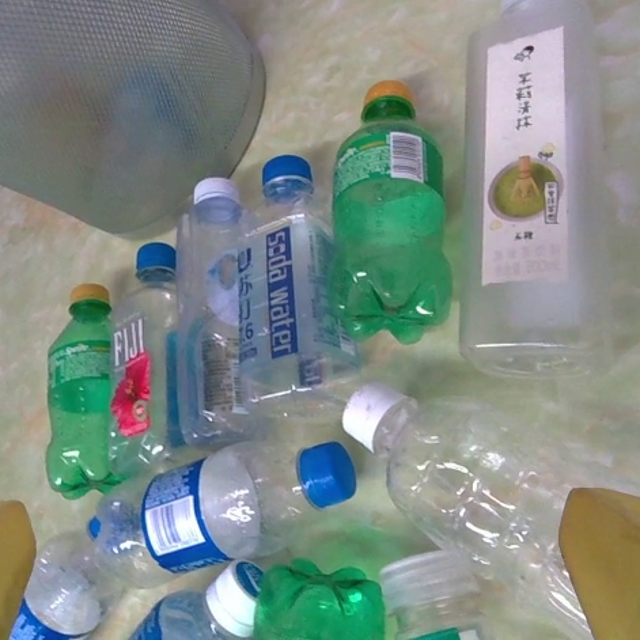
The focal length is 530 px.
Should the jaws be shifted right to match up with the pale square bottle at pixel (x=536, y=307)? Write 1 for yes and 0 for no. 1
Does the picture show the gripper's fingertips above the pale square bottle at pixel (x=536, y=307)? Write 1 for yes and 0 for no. 0
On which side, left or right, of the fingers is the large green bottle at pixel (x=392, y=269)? right
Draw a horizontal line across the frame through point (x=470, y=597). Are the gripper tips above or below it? above
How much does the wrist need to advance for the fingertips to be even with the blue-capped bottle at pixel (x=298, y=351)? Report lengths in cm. 16.4 cm
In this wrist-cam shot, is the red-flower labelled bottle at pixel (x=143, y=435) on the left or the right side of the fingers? left
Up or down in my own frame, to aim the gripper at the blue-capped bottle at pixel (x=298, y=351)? down
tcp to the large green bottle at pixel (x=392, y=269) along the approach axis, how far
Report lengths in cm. 16.2 cm
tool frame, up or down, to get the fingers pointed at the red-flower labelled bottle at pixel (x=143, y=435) down
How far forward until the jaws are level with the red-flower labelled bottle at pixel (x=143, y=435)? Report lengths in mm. 185 mm
